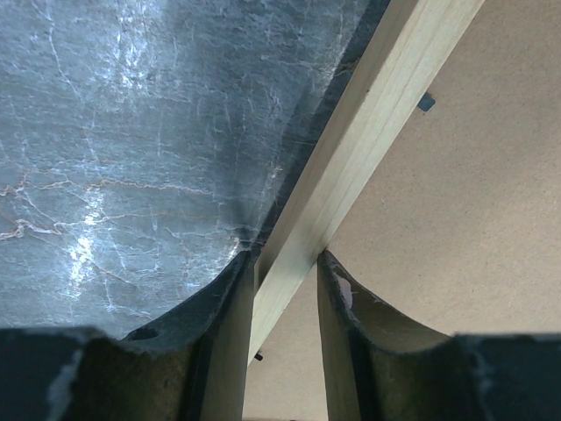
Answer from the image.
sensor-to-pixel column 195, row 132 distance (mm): 119
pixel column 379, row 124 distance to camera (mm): 106
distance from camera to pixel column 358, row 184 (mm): 120
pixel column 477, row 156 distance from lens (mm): 135
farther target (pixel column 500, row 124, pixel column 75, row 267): pixel column 75, row 267
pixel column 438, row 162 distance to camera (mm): 135
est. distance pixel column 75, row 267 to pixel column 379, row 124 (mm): 129
